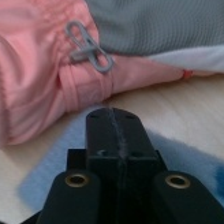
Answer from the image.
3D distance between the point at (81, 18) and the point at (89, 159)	7.7 cm
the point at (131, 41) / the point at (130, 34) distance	0.3 cm
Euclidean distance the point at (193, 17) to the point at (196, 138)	5.5 cm
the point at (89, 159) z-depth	7.6 cm
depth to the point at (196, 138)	14.2 cm
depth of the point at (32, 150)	14.4 cm
